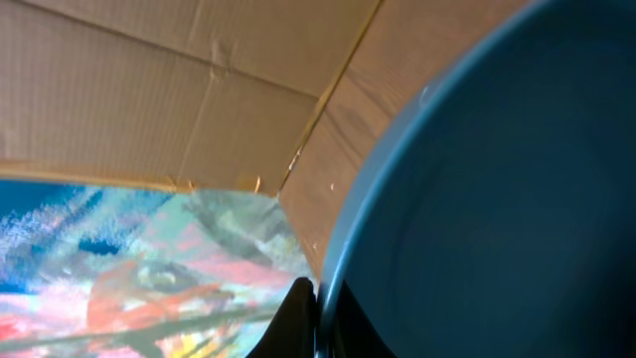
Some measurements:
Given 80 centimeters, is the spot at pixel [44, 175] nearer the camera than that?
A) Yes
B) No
A
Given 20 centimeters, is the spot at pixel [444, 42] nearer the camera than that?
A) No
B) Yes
A
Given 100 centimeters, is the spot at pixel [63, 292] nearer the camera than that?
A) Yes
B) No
A
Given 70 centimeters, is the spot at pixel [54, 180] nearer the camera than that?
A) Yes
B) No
A
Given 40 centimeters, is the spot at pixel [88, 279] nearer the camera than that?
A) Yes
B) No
B
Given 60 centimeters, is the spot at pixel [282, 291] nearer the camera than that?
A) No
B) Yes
A
